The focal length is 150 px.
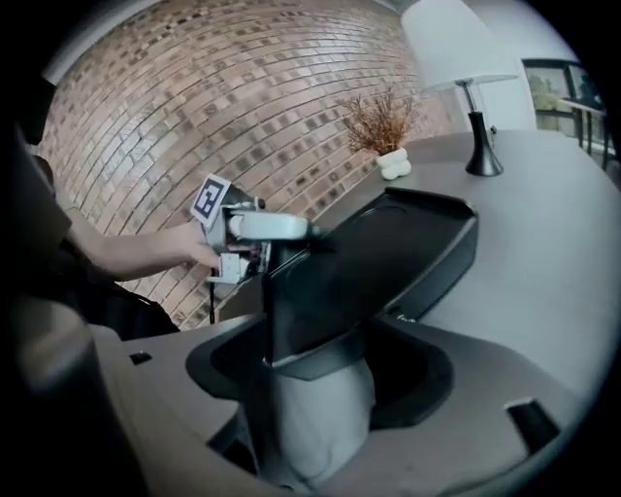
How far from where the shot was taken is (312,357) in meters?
0.096

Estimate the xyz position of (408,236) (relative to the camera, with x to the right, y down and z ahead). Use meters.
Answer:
(0.096, -0.010, 0.130)

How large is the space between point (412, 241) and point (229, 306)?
45.1cm

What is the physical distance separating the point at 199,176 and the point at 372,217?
0.542 meters

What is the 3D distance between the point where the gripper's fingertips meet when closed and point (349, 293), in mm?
43

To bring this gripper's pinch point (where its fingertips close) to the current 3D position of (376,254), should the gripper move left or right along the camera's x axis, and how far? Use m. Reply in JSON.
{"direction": "right", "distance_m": 0.072}

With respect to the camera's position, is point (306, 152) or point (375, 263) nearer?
point (375, 263)

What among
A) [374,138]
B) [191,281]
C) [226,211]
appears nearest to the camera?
[226,211]

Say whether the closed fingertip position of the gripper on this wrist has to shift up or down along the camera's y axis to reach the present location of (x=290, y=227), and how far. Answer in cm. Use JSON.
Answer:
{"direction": "up", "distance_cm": 7.0}

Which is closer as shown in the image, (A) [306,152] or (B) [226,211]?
(B) [226,211]

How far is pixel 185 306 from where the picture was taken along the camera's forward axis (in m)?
0.462

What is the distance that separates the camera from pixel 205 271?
0.474 meters

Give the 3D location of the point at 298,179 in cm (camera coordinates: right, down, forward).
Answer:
(-5.3, -26.5, 54.7)

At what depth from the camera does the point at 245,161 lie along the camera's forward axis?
0.447 m

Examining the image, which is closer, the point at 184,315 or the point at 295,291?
the point at 295,291

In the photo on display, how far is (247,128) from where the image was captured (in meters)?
0.414

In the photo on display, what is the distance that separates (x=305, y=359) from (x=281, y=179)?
1.822 ft

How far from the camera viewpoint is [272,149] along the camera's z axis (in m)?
0.474

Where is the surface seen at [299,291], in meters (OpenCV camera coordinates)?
(-0.014, 0.054, 0.166)

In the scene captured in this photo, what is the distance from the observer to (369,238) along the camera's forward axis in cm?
16.3

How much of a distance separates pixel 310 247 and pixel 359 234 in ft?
0.263

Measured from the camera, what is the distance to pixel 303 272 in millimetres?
189

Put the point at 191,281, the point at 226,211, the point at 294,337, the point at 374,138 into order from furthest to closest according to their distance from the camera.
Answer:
the point at 191,281
the point at 374,138
the point at 226,211
the point at 294,337

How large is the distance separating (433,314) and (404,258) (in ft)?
0.269

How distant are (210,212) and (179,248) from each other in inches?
3.82

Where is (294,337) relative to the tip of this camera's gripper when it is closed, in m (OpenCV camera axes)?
(-0.009, 0.031, 0.014)

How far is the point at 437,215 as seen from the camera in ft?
0.403
